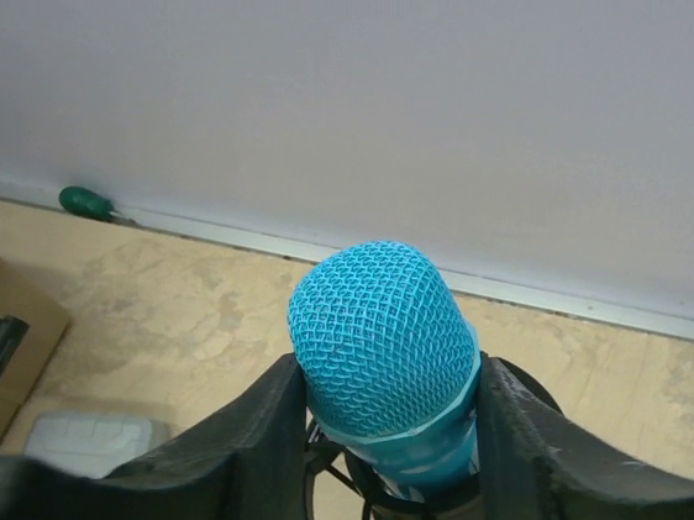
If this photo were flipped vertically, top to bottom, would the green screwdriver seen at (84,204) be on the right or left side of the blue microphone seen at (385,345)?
left
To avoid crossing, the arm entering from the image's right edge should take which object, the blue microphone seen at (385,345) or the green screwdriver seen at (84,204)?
the blue microphone
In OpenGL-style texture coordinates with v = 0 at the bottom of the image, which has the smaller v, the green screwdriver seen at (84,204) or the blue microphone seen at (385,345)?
the blue microphone
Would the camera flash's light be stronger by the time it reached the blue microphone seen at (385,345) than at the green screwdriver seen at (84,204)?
yes
